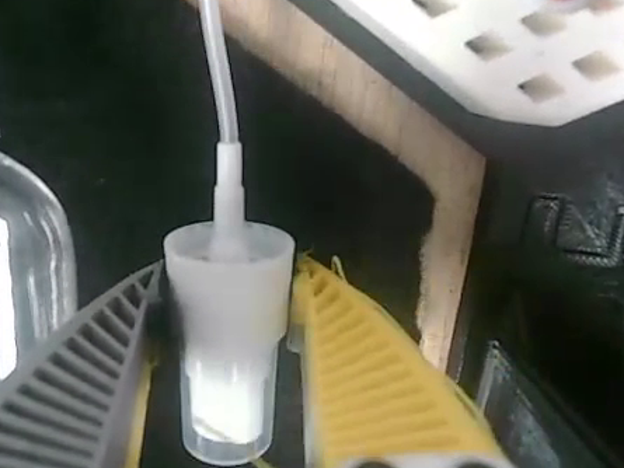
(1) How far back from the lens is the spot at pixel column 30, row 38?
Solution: 11.6 centimeters
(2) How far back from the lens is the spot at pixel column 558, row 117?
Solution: 11.3 centimeters
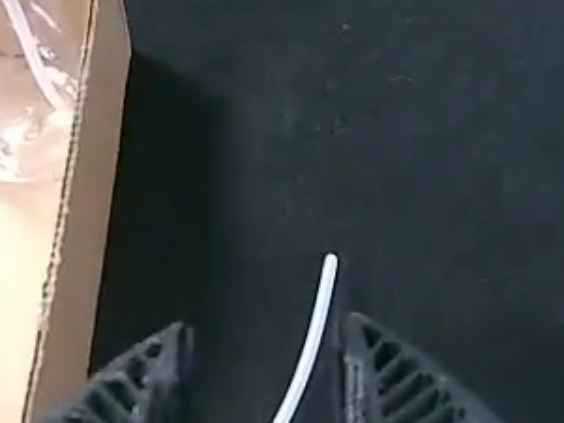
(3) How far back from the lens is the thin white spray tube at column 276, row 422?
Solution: 19.9 centimeters
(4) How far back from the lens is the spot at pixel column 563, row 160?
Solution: 23.0 centimeters
